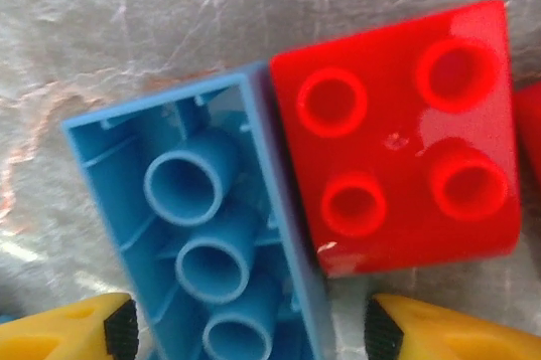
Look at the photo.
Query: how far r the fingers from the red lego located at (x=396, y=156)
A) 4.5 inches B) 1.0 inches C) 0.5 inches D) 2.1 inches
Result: D
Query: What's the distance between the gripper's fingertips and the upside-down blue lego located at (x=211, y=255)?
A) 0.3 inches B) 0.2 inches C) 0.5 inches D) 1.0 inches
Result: D
